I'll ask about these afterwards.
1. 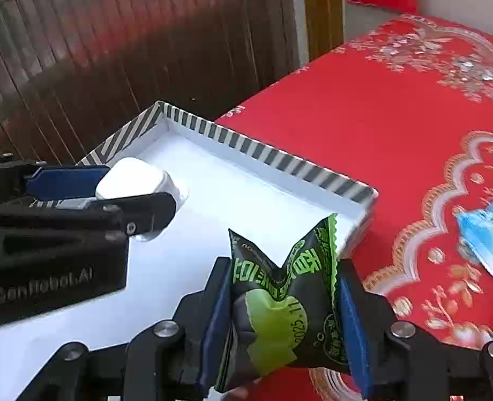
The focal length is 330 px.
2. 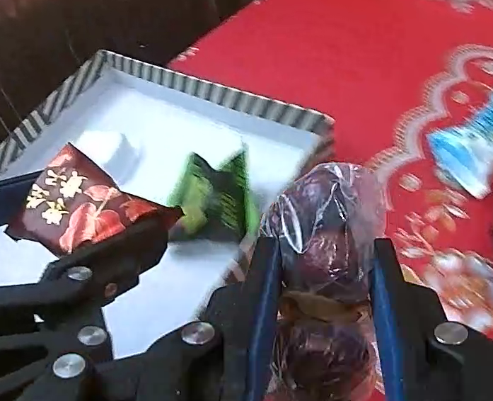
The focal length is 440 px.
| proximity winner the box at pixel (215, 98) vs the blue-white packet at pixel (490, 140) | The blue-white packet |
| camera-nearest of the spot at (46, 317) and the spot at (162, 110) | The spot at (46, 317) |
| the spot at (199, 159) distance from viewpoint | 26.5 cm |
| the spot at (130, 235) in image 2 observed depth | 14.9 cm |
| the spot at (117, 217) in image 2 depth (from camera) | 15.5 cm |
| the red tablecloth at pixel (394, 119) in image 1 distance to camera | 28.3 cm |
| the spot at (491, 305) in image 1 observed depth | 15.6 cm |
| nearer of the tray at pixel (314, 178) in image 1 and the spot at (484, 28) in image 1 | The tray at pixel (314, 178) in image 1 |
